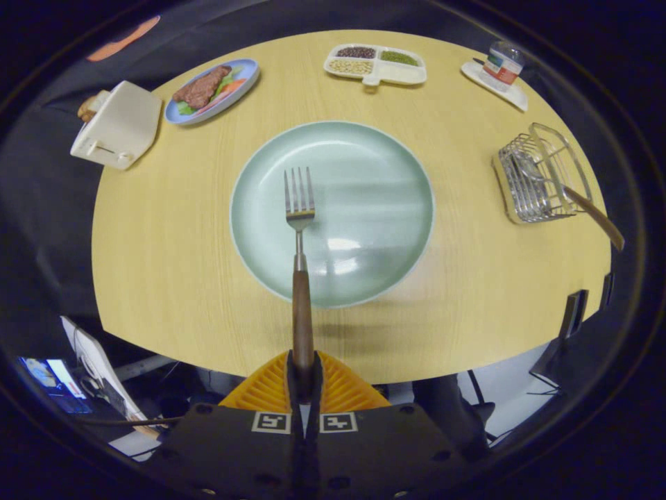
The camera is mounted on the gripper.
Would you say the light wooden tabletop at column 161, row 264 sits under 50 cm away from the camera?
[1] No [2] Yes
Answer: 2
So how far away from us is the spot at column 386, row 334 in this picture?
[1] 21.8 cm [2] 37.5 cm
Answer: 1
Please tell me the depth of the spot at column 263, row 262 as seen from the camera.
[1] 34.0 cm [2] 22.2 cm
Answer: 2
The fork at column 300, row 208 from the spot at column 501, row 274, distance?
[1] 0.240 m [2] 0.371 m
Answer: 1
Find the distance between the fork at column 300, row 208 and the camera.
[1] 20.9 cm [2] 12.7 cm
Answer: 1
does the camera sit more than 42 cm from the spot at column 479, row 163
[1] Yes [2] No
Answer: 2
